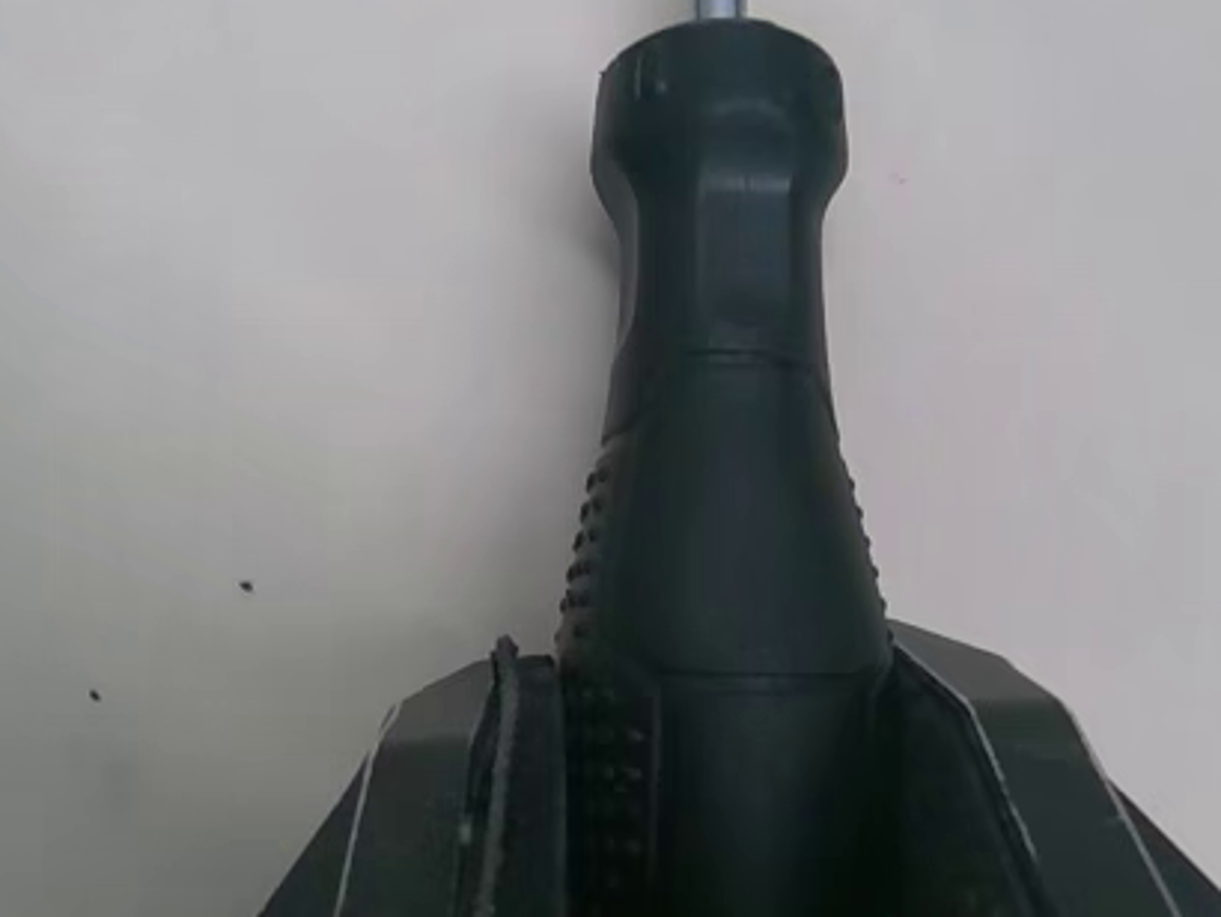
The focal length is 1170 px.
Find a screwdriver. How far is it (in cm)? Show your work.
Pixel: (722, 611)
Opposite edges: (582, 516), (859, 516)
Size in pixels = 859 - 582 = 277 px
Actual size ≈ 2.0 cm
Distance from the camera = focal length · actual size / size in pixels = 1170 · 2.0 / 277 = 8.4 cm
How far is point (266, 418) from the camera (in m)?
0.104
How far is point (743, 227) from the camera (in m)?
0.088
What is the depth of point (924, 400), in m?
0.103
